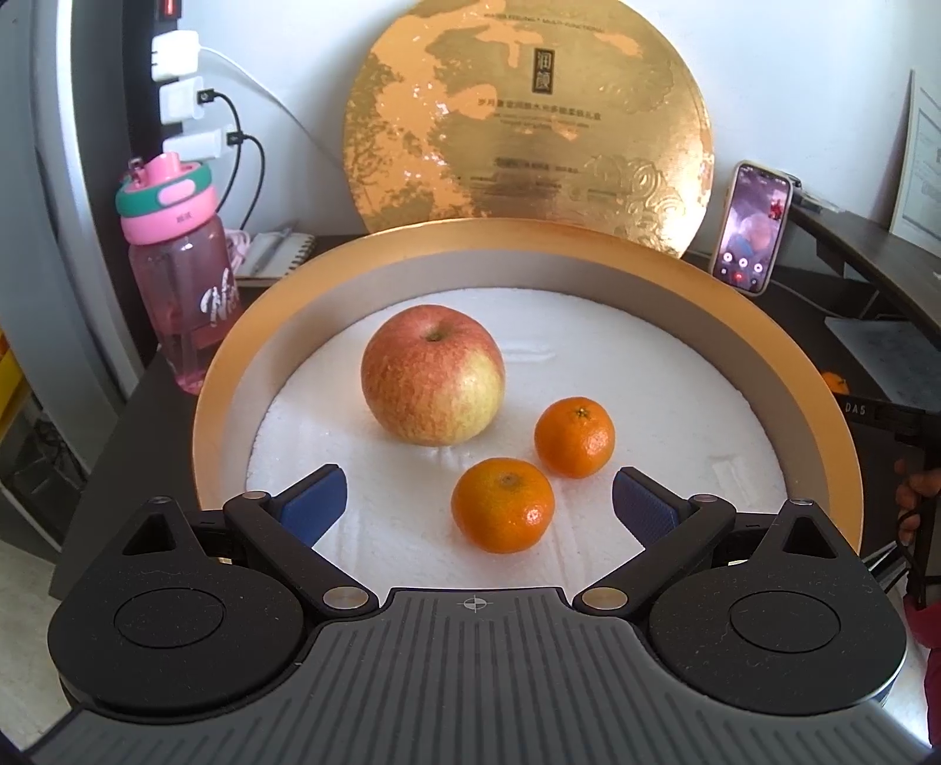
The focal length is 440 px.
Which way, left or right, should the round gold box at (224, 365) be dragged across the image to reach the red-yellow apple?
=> right
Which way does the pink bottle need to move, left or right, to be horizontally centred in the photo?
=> right
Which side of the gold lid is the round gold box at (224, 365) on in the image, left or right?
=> left
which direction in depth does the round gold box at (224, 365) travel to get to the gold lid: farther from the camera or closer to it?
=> farther
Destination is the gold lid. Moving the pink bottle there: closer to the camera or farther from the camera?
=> farther
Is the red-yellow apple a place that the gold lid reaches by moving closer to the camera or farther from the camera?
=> closer
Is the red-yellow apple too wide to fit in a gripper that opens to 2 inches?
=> yes
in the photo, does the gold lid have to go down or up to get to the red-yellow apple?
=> down
